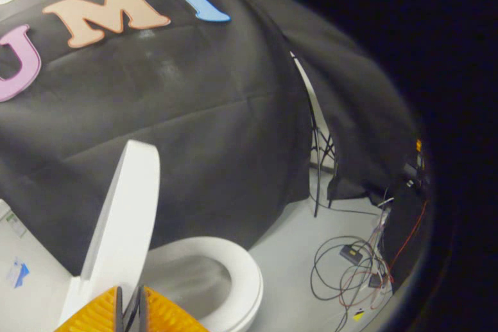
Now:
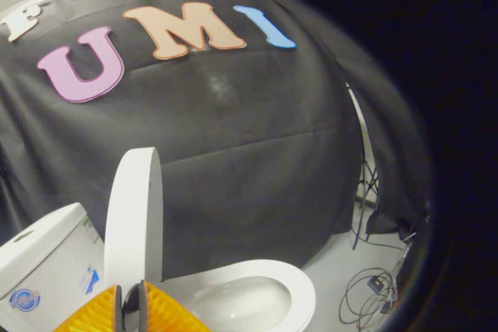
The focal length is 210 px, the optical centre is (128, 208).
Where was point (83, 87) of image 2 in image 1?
[4, 86]
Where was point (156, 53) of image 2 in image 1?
[71, 42]
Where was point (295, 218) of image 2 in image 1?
[238, 190]
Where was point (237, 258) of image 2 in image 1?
[182, 236]
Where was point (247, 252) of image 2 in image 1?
[191, 229]
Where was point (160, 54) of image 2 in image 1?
[74, 43]
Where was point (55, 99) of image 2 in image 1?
out of view
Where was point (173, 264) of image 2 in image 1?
hidden
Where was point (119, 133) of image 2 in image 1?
[42, 126]
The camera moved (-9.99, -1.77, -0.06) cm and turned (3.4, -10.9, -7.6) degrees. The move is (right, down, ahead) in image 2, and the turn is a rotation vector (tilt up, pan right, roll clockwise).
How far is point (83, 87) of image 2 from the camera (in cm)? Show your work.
Same point in image 1: (4, 86)
Lens distortion: too large to triangulate
Depth ≈ 62.7 cm
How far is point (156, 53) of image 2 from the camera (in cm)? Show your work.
Same point in image 1: (71, 42)
Lens distortion: too large to triangulate
Depth ≈ 51.2 cm
